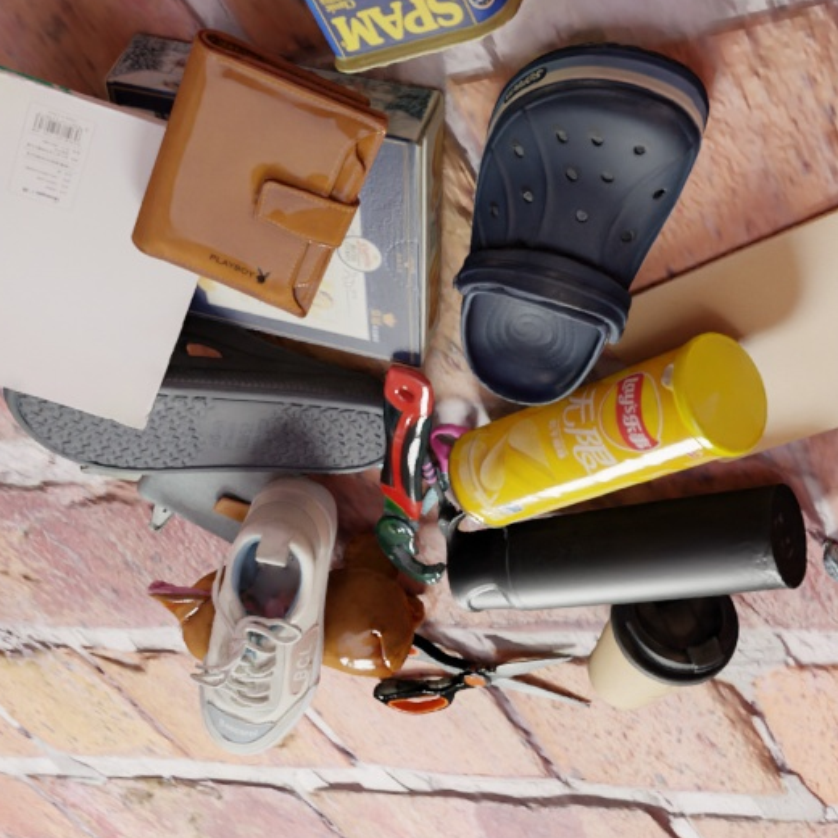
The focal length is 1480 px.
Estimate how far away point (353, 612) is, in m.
1.103
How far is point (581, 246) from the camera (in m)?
0.741
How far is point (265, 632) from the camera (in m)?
1.022
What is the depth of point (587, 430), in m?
0.871
